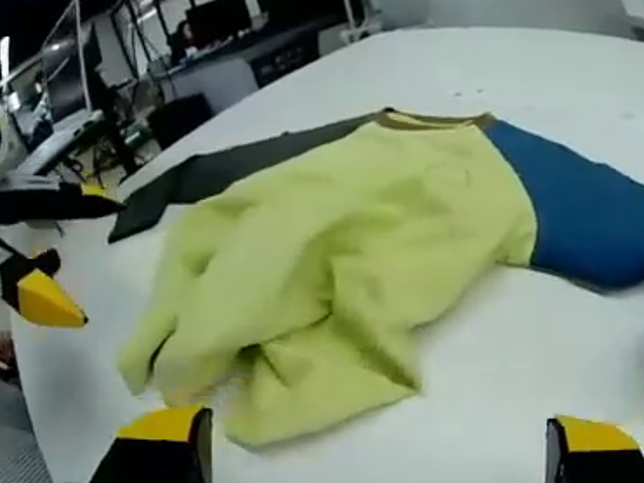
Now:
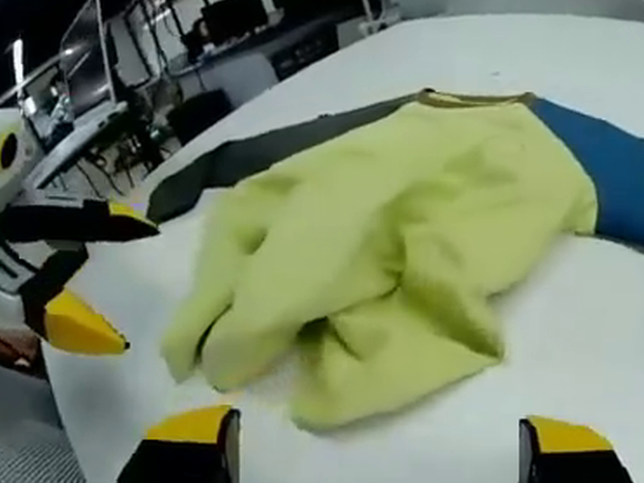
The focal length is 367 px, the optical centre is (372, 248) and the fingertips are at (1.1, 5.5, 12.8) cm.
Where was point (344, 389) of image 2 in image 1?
[272, 411]
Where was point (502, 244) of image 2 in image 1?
[427, 278]
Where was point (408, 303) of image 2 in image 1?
[337, 331]
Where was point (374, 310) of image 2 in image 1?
[304, 337]
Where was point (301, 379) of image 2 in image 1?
[238, 400]
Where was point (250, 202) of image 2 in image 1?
[203, 225]
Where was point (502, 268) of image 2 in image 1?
[427, 301]
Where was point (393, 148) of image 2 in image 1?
[346, 171]
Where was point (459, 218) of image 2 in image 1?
[389, 250]
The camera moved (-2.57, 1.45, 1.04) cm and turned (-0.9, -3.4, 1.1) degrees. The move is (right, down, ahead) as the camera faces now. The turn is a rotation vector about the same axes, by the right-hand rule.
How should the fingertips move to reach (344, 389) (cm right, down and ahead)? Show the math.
In image 1: (272, 411)
Lens distortion: too large to triangulate
Depth by eye ≈ 15.9 cm
Right of the camera ≈ -1.3 cm
Down from the camera ≈ 6.5 cm
From the fingertips = (right, down, depth) - fingertips = (-1.3, 6.5, 15.9) - (1.1, 5.5, 12.8) = (-2.4, 1.0, 3.1) cm
Between the fingers? no
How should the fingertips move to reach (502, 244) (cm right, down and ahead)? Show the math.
In image 1: (427, 278)
Lens distortion: too large to triangulate
Depth by eye ≈ 17.9 cm
Right of the camera ≈ 6.6 cm
Down from the camera ≈ -0.2 cm
From the fingertips = (right, down, depth) - fingertips = (6.6, -0.2, 17.9) - (1.1, 5.5, 12.8) = (5.5, -5.7, 5.1) cm
Between the fingers? no
